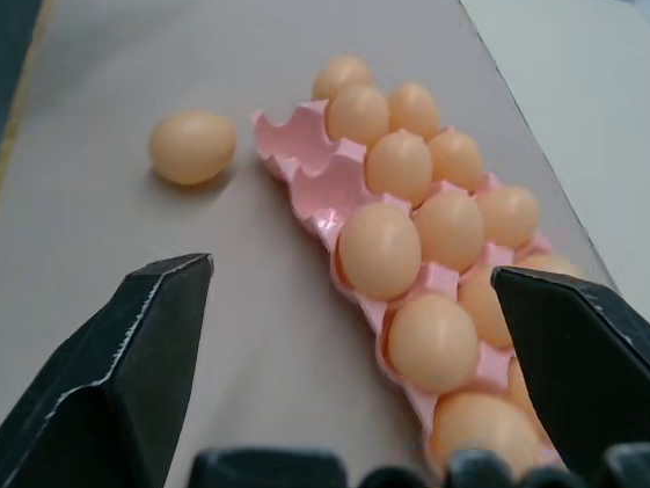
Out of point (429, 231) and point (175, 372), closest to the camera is point (175, 372).
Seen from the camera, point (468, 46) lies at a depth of 453 mm.
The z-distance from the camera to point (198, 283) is 94 mm.
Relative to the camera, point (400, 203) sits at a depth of 231 mm.
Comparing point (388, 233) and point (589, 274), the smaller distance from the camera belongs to point (388, 233).
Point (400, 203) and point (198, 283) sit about 154 mm from each other.
